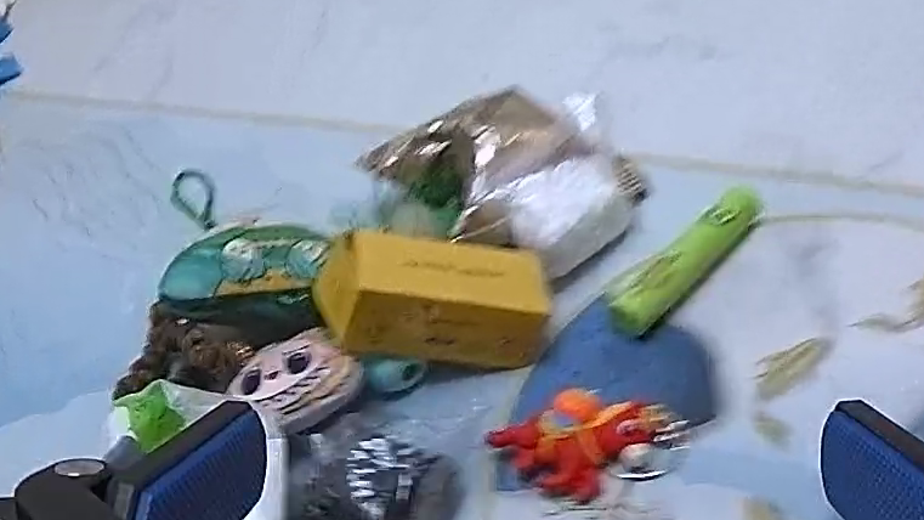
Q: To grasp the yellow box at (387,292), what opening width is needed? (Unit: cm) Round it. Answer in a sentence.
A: That'd be about 4 cm.
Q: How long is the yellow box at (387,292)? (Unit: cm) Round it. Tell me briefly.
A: Roughly 8 cm.
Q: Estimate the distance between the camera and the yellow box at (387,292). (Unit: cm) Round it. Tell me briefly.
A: 30 cm or so.
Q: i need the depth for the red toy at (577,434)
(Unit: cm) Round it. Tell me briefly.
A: Somewhere near 29 cm.
